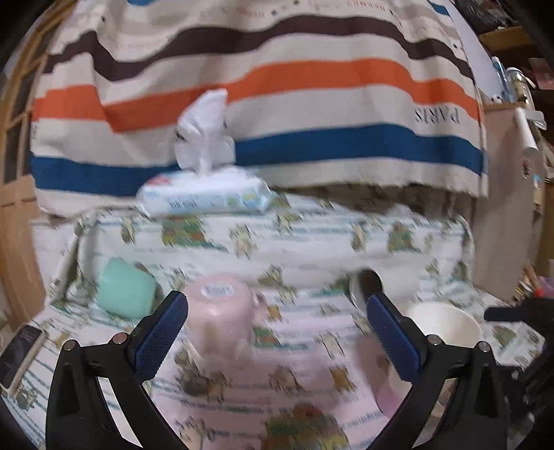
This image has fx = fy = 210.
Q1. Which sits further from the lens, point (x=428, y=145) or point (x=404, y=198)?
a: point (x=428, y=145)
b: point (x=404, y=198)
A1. b

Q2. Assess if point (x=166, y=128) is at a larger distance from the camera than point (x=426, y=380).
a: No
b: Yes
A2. b

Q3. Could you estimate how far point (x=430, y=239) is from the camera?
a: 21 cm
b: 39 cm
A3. b

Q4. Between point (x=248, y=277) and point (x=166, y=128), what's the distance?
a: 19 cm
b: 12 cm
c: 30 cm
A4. c

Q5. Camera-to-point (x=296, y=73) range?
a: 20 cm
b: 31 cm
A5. b

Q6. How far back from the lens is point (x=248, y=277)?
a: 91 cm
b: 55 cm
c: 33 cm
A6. c

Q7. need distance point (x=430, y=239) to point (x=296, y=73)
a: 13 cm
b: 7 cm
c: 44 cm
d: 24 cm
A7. c

